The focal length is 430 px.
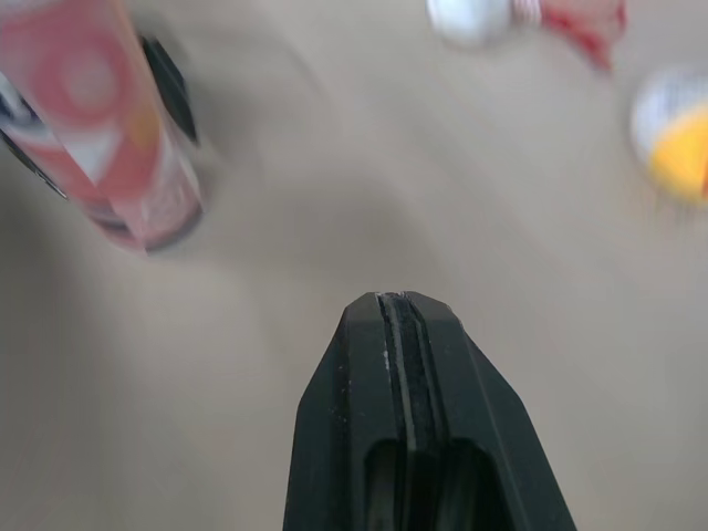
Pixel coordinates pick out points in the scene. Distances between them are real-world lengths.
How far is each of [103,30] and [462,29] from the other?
0.895 feet

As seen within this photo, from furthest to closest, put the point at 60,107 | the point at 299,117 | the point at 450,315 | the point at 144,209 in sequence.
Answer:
the point at 299,117 > the point at 144,209 > the point at 60,107 > the point at 450,315

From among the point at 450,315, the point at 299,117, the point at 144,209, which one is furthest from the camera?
the point at 299,117

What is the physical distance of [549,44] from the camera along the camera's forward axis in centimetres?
34.8

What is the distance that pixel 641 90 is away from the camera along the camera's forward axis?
333mm

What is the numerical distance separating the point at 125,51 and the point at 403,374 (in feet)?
0.533

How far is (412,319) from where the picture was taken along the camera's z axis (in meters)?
0.076

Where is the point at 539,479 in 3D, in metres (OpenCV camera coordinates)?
(0.024, 0.028, 0.056)

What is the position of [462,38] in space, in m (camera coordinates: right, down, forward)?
(0.085, -0.179, 0.339)

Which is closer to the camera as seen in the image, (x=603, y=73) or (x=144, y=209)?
(x=144, y=209)

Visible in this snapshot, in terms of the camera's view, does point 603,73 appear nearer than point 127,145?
No

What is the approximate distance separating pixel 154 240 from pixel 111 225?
24 millimetres

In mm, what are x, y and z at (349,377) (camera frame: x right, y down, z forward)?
(-1, 16, 64)

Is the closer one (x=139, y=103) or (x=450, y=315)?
(x=450, y=315)

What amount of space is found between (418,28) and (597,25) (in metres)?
0.155

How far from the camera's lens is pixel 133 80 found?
0.551 ft

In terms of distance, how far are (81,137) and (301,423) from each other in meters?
0.161

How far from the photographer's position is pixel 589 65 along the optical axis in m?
0.341

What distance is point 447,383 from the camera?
0.063 metres

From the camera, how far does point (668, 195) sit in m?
0.288

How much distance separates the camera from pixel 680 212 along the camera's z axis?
0.936 feet

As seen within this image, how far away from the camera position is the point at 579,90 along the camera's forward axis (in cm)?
32.9

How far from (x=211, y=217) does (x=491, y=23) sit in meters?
0.269
